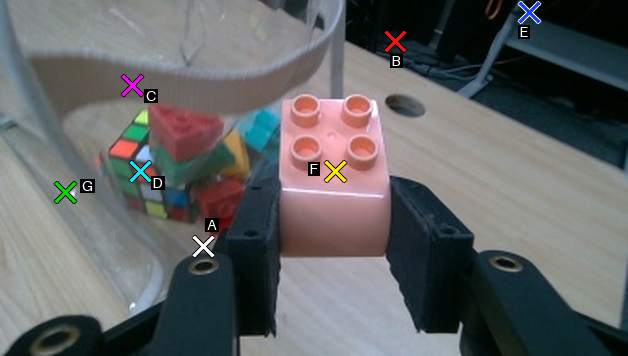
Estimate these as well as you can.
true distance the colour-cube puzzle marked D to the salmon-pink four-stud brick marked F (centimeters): 19
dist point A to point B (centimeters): 209
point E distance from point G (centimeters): 193
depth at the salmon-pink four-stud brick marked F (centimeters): 9
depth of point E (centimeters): 161
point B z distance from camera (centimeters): 208
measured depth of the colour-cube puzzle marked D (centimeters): 23
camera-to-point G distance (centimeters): 27
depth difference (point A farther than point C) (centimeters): 13
